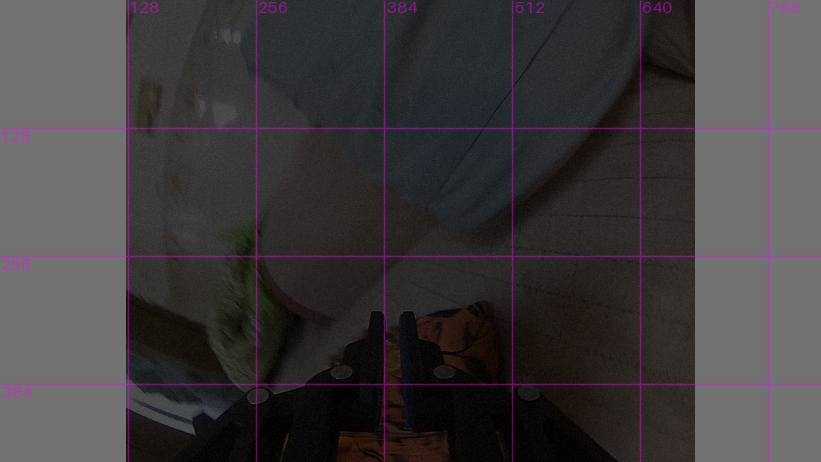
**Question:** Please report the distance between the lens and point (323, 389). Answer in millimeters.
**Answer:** 65 millimetres

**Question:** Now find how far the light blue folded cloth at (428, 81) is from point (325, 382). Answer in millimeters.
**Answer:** 198 millimetres

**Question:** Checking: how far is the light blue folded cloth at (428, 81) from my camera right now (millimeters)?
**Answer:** 183 millimetres

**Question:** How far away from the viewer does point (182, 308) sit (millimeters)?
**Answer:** 978 millimetres

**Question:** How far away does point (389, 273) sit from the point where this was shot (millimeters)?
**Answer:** 446 millimetres

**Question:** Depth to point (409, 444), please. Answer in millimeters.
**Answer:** 223 millimetres

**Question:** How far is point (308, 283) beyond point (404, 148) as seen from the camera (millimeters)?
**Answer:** 291 millimetres

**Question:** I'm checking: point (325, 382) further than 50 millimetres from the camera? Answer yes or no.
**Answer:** yes

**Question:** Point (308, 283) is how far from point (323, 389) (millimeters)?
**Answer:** 466 millimetres

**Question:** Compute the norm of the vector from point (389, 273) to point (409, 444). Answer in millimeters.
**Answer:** 274 millimetres

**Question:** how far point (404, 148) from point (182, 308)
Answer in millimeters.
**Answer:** 1449 millimetres

